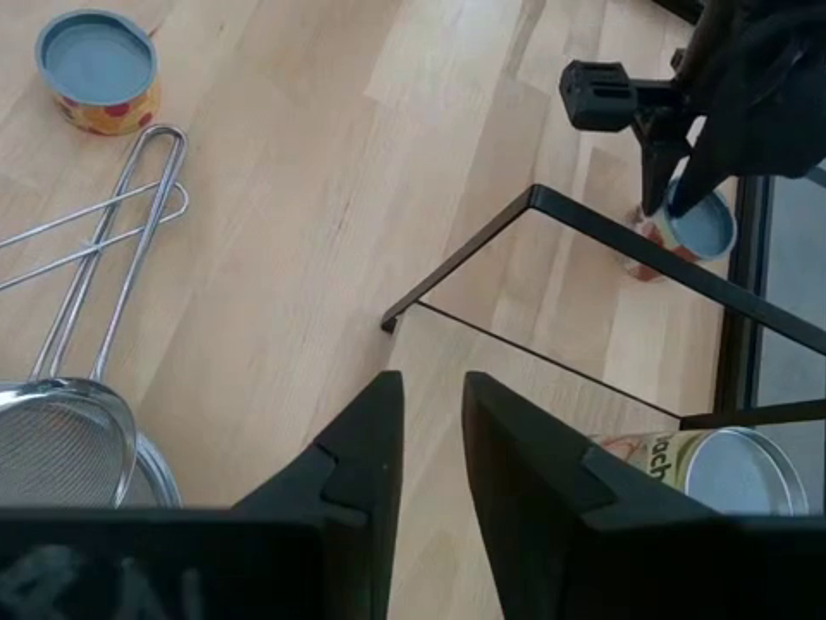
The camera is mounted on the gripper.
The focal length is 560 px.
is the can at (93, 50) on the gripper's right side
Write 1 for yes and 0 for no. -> 0
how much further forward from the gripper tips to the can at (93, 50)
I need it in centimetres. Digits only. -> 26.1
